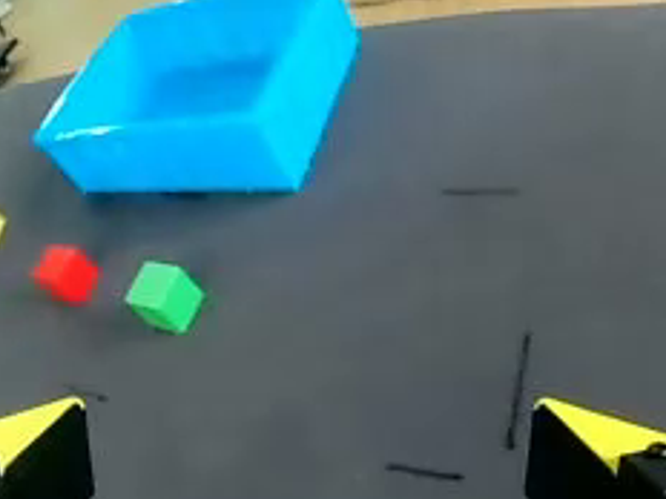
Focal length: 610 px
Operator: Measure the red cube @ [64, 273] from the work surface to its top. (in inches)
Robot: 1.0 inches
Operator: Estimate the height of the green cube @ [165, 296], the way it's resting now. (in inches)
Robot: 1.1 inches
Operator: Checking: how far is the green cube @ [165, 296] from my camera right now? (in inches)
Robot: 13.7 inches
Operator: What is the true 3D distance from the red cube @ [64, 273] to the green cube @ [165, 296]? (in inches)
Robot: 4.3 inches
